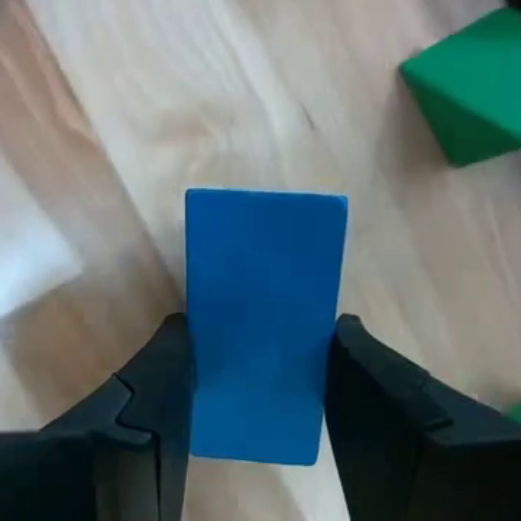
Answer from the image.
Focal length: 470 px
> I'm about to grab the blue block at pixel [267, 236]. How wide is it? [millimetres]
Roughly 30 mm
> Give me the range from the camera to the green block at pixel [517, 74]. [millimetres]
Roughly 101 mm
